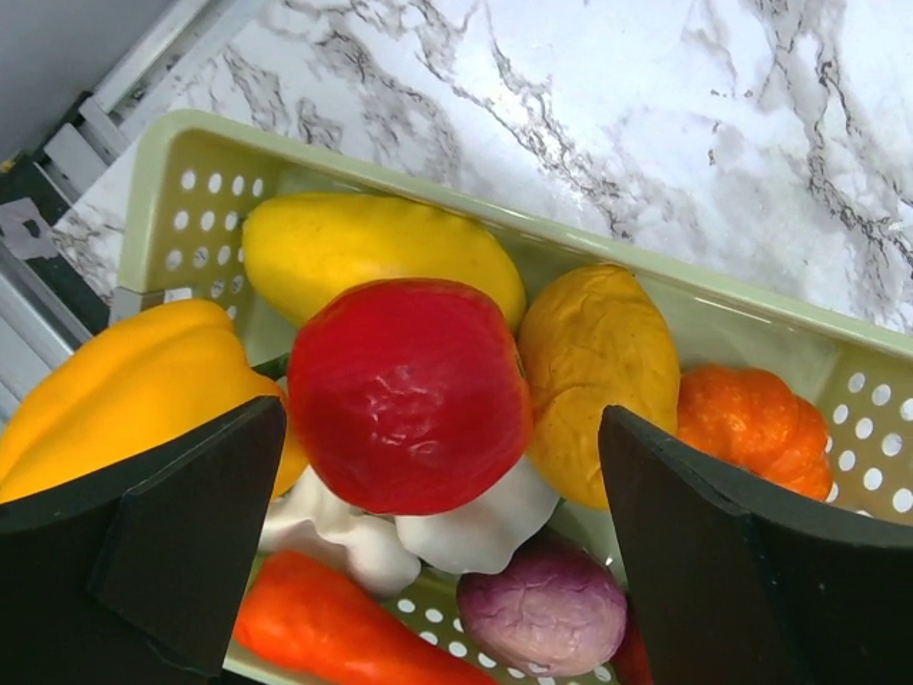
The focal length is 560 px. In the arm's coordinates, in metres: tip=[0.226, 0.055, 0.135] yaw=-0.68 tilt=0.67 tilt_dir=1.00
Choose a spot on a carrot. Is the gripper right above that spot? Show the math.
Carrot: pixel (328, 628)
Where the gripper would land: (437, 416)
Gap right in the picture ≈ -0.048 m
Gap up in the picture ≈ -0.099 m
Picture right, in the arm's axes = (cos(yaw), sin(yaw)) = (cos(-0.68), sin(-0.68)) = (0.778, -0.629)
Picture up, in the arm's axes = (-sin(yaw), cos(yaw)) = (0.629, 0.778)
Move = gap right × picture right + gap up × picture up = -0.048 × (0.778, -0.629) + (-0.099) × (0.629, 0.778) = (-0.100, -0.047) m
Target = tip + move = (0.226, 0.055) + (-0.100, -0.047) = (0.126, 0.008) m
Length of the move = √((-0.100)² + (-0.047)²) = 0.110 m
Lined up (within 0.02 m)? 0.110 ≥ 0.02, so no
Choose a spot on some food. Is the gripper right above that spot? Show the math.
Food: pixel (599, 378)
Where the gripper would land: (437, 416)
Gap right in the picture ≈ 0.049 m
Gap up in the picture ≈ 0.001 m
Picture right, in the arm's axes = (cos(yaw), sin(yaw)) = (cos(-0.68), sin(-0.68)) = (0.778, -0.629)
Picture up, in the arm's axes = (-sin(yaw), cos(yaw)) = (0.629, 0.778)
Move = gap right × picture right + gap up × picture up = 0.049 × (0.778, -0.629) + 0.001 × (0.629, 0.778) = (0.039, -0.030) m
Target = tip + move = (0.226, 0.055) + (0.039, -0.030) = (0.265, 0.025) m
Length of the move = √(0.039² + (-0.030)²) = 0.049 m
Lined up (within 0.02 m)? 0.049 ≥ 0.02, so no
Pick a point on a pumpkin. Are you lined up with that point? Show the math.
Pumpkin: pixel (748, 414)
Where the gripper would land: (437, 416)
Gap right in the picture ≈ 0.108 m
Gap up in the picture ≈ -0.018 m
Picture right, in the arm's axes = (cos(yaw), sin(yaw)) = (cos(-0.68), sin(-0.68)) = (0.778, -0.629)
Picture up, in the arm's axes = (-sin(yaw), cos(yaw)) = (0.629, 0.778)
Move = gap right × picture right + gap up × picture up = 0.108 × (0.778, -0.629) + (-0.018) × (0.629, 0.778) = (0.073, -0.082) m
Target = tip + move = (0.226, 0.055) + (0.073, -0.082) = (0.299, -0.027) m
Length of the move = √(0.073² + (-0.082)²) = 0.110 m
Lined up (within 0.02 m)? 0.110 ≥ 0.02, so no
